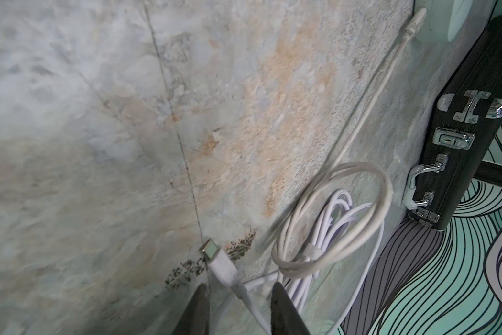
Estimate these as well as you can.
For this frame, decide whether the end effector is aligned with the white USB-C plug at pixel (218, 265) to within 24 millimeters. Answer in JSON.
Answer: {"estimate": true}
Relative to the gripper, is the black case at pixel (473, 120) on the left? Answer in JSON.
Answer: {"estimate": false}
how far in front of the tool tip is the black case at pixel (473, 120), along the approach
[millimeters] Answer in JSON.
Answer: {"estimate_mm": 208}
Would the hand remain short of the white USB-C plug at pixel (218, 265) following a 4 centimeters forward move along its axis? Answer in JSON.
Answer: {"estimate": false}
